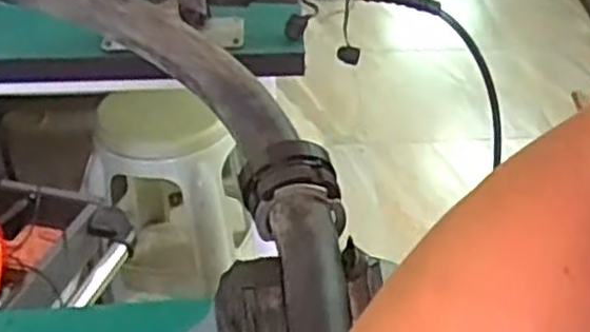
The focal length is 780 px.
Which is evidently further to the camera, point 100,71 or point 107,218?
point 100,71

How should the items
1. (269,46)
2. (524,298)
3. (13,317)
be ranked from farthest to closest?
(269,46)
(13,317)
(524,298)

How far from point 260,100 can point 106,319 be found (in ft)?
0.939

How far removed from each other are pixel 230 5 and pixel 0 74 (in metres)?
0.354

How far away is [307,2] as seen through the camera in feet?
3.728

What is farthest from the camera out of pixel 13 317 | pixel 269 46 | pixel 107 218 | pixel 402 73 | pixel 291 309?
pixel 402 73

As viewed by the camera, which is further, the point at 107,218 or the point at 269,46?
the point at 269,46

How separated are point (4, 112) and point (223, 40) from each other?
1560mm

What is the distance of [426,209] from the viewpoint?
2.291 metres

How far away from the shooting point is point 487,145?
267.6 centimetres

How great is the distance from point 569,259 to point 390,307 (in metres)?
0.070

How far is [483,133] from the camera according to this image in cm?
263.5

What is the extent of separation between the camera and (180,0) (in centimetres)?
112.3

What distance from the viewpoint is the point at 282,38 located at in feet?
3.782

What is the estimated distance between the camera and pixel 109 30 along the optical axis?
2.085 feet

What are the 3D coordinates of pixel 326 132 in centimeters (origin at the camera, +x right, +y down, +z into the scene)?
(11.5, -12.2, 280.7)

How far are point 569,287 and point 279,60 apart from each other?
2.950ft

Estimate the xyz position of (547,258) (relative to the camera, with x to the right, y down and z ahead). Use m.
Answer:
(0.089, 0.033, 0.268)

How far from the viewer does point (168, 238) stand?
2.229 m

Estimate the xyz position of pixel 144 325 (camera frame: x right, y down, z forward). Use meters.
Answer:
(-0.132, 0.143, 0.730)

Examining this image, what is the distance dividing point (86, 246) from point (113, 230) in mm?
44

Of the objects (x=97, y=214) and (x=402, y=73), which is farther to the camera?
(x=402, y=73)

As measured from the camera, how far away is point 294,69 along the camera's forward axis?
1131 millimetres
